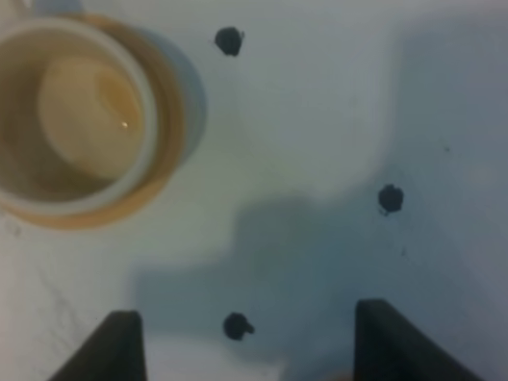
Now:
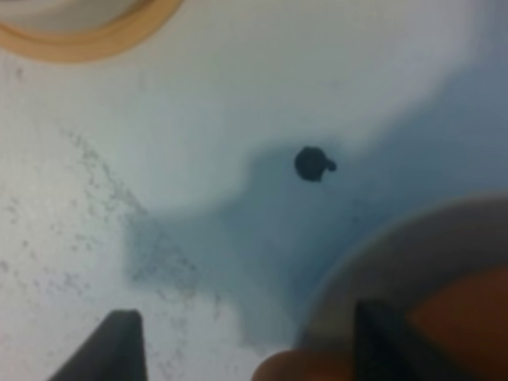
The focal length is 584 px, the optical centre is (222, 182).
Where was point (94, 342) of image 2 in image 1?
on the gripper
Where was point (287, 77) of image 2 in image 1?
[225, 259]
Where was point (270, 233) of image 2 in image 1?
[199, 380]
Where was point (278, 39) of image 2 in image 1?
[222, 231]
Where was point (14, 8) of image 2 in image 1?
[47, 209]
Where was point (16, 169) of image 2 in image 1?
out of view
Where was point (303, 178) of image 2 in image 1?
[228, 337]
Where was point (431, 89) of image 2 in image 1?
[327, 281]
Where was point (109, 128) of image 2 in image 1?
[82, 283]
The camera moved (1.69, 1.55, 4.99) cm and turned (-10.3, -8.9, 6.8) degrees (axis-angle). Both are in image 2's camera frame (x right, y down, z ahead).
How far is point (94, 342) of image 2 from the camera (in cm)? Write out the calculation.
In image 1: it moves with the camera, so can't triangulate
Depth: about 10.4 cm
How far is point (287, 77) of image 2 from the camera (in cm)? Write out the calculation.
In image 1: (225, 259)
Lens distortion: small
Corrected for the turn = (225, 259) rotated by (10.3, 8.9, -6.8) degrees = (319, 148)
Disparity in y = 148 - 77 = 71 px
Pixels from centre = 148 - 182 = -34 px
Depth = (focal length * move down - pixels from centre * move ahead) / disparity = (584 * 1.55 - (-34) * 4.99) / 71 = (905.2 - (-169.66)) / 71 = 1074.86 / 71 = 15.1 cm
